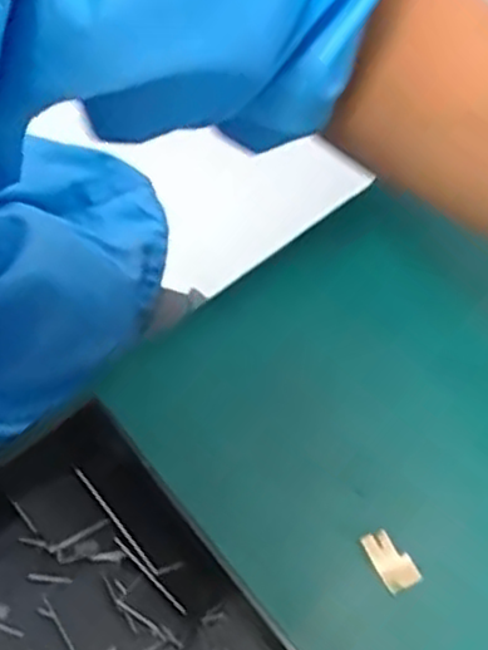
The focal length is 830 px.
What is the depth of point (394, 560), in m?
0.36
